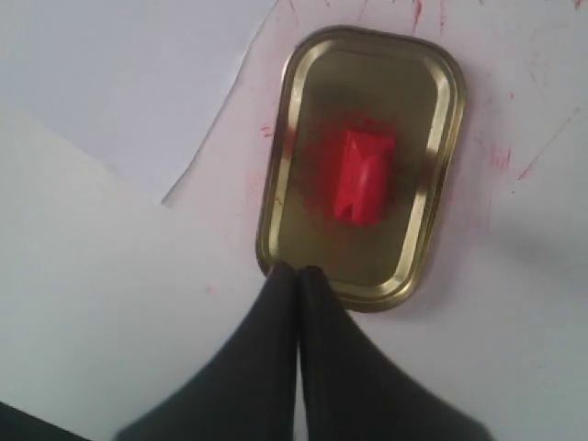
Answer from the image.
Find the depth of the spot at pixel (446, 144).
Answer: 21.8 centimeters
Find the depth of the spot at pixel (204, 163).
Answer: 23.5 centimeters
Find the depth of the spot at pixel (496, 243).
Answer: 22.6 centimeters
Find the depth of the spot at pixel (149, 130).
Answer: 23.5 centimeters
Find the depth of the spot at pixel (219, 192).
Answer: 23.7 centimeters
